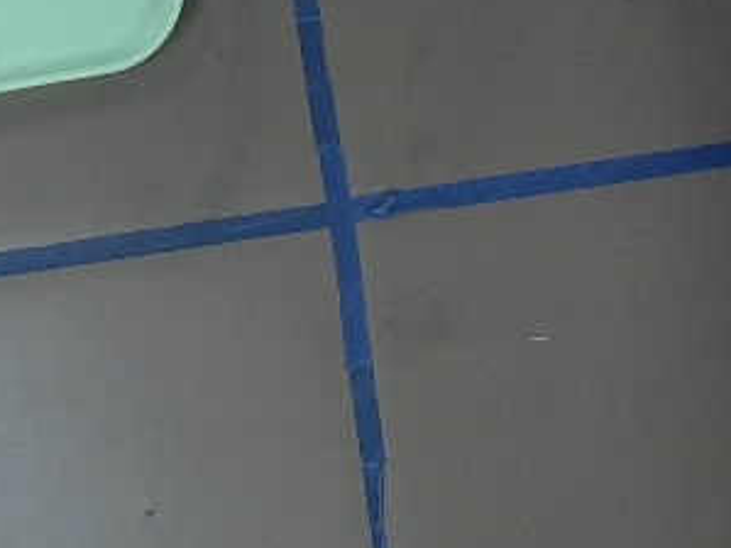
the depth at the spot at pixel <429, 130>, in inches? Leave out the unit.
17.8

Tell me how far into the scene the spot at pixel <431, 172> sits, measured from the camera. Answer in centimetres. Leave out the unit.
45.4

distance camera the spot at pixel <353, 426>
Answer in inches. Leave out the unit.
18.2

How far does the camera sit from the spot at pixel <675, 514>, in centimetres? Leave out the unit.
47.5

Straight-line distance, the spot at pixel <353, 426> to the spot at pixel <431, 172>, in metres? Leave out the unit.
0.108

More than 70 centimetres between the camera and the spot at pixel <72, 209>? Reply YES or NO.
NO

